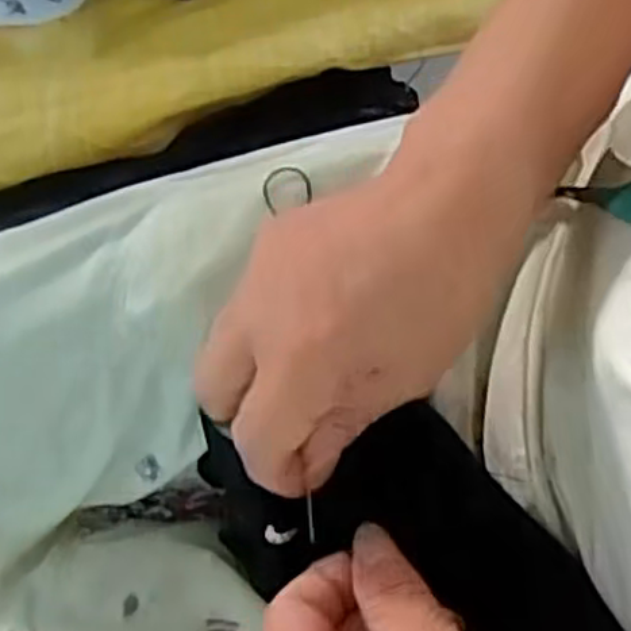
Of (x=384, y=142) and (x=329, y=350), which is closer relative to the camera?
(x=329, y=350)

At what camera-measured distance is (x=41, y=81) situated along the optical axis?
2.152 ft

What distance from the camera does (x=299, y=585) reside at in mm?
327

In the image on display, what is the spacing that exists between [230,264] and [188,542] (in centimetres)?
13.5

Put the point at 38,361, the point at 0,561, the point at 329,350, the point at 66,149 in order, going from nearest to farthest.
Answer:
the point at 329,350
the point at 38,361
the point at 0,561
the point at 66,149

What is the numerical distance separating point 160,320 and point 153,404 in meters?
0.041

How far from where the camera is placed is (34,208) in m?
0.770

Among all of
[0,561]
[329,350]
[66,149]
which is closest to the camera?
[329,350]

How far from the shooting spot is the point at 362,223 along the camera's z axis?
315 millimetres

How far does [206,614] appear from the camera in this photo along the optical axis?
1.380 feet

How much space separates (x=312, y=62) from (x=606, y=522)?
43.1 centimetres

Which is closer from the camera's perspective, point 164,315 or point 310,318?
point 310,318

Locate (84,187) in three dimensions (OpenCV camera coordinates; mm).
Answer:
(-191, -106, 750)

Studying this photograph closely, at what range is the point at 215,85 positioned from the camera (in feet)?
2.096

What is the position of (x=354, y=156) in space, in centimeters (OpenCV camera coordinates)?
(1.8, -7.5, 43.2)

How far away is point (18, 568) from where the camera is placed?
465mm

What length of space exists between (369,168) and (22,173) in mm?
314

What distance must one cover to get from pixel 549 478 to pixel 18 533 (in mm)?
256

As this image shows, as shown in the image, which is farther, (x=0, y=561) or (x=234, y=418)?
(x=0, y=561)

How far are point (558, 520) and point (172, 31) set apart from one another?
1.944 feet

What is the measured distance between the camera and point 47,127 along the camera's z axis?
628 mm

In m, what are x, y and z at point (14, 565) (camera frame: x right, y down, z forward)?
(-0.149, 0.122, 0.464)

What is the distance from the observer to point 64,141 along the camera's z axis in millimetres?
623
